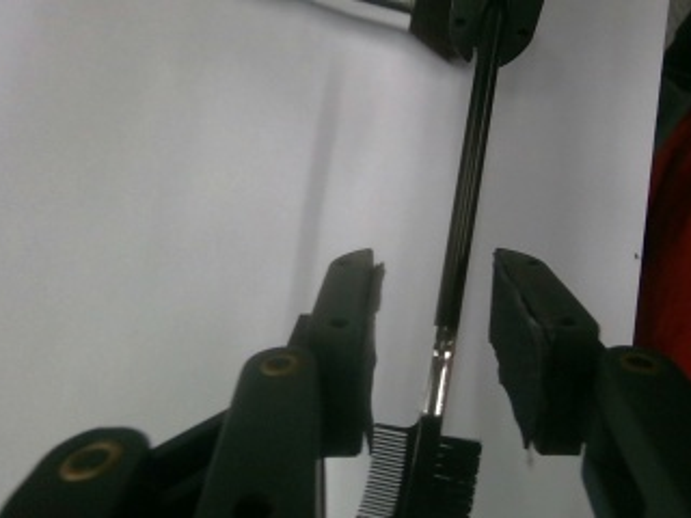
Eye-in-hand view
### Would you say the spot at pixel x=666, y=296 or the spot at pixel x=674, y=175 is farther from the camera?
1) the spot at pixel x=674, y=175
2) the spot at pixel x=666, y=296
1

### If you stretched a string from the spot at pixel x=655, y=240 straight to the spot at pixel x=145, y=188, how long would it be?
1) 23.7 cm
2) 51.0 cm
1

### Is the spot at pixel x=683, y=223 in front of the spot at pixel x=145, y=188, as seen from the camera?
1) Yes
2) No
2

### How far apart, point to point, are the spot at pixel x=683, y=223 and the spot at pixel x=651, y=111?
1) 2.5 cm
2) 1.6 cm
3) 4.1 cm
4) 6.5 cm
4

